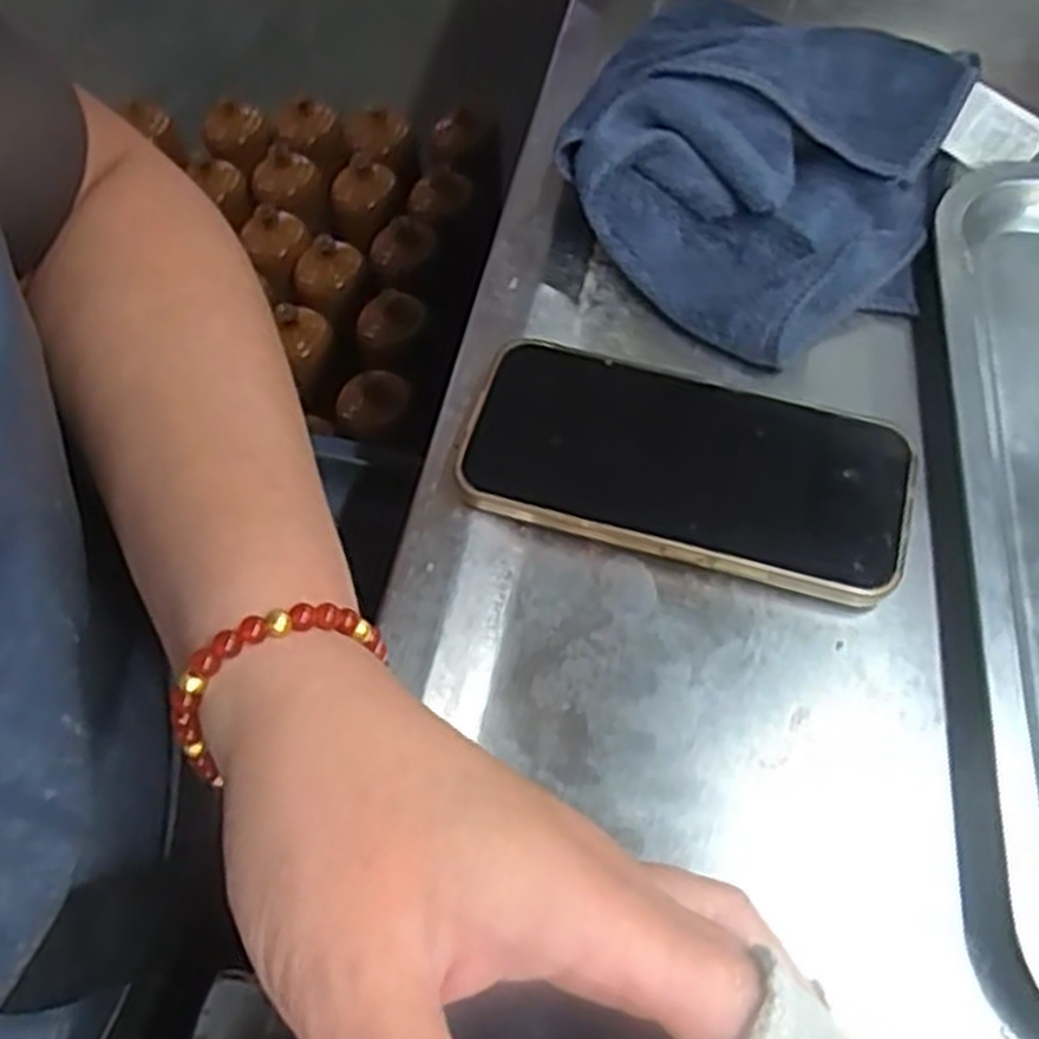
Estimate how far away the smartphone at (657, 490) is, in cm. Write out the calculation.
Edge pixels: (474, 414), (907, 526)
Actual size across the line of sight ≈ 16.4 cm
Size in the image = sqrt((907 - 474)^2 + (526 - 414)^2) = 447 px
Focal length ≈ 940 px
Depth = focal length * actual size / size in the image = 940 * 16.4 / 447 = 34.5 cm
